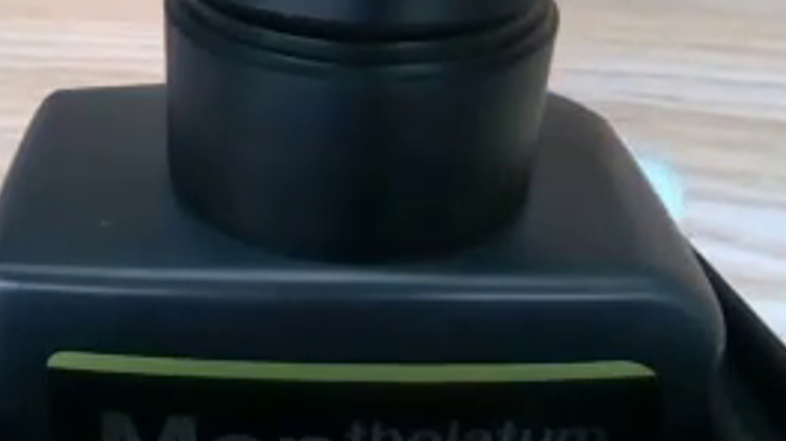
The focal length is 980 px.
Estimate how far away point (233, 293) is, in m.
0.082
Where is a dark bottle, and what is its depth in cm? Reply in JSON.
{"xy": [352, 338], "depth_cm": 8.3}
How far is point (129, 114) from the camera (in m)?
0.108
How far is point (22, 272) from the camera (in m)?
0.083
